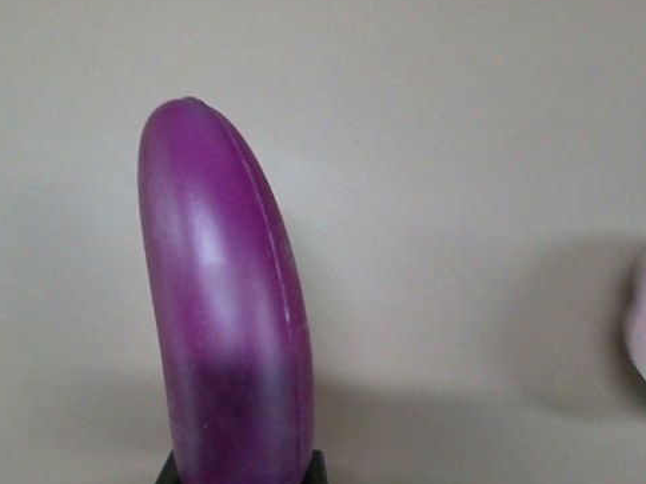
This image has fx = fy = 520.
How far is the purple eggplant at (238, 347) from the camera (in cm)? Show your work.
Real span ≈ 3.4 cm
Edges: (162, 355), (309, 340)
Span in the image = √((309 − 162)² + (355 − 340)²) = 148 px
Depth = focal length × real span ÷ span in the image = 520 × 3.4 ÷ 148 = 11.9 cm
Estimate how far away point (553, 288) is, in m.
0.223
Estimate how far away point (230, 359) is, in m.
0.111
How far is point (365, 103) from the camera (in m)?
0.226
